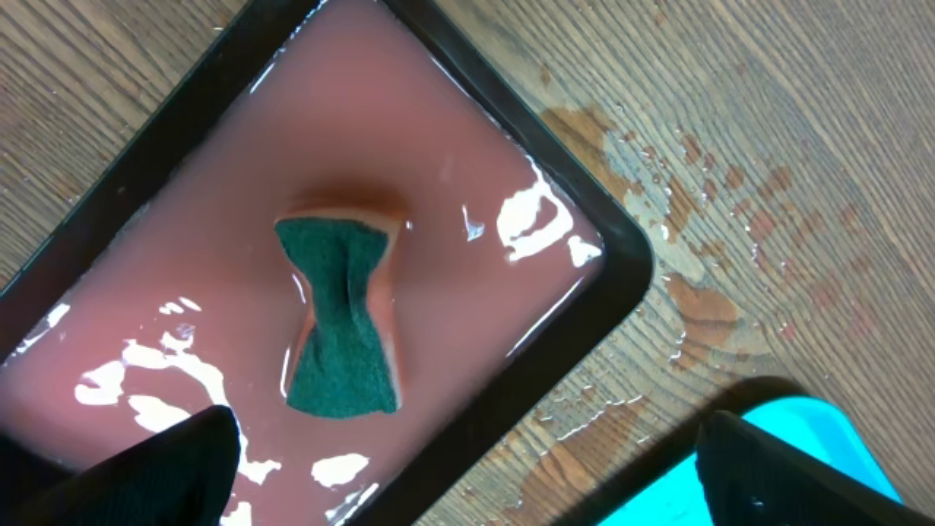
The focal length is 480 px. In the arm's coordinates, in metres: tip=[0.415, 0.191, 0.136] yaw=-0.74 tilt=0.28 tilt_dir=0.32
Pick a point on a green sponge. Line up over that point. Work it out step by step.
Green sponge: pixel (336, 249)
Where the gripper would land: (427, 275)
Error right in the image ≈ -0.038 m
Error up in the image ≈ 0.018 m
Image right, in the arm's axes = (cos(yaw), sin(yaw)) = (cos(-0.74), sin(-0.74)) = (0.738, -0.674)
Image up, in the arm's axes = (-sin(yaw), cos(yaw)) = (0.674, 0.738)
Move = error right × image right + error up × image up = -0.038 × (0.738, -0.674) + 0.018 × (0.674, 0.738) = (-0.016, 0.039) m
Goal = tip + move = (0.415, 0.191) + (-0.016, 0.039) = (0.399, 0.230) m
Length of the move = √((-0.016)² + 0.039²) = 0.042 m
Lined up before the move (within 0.02 m)? 0.042 ≥ 0.02, so no
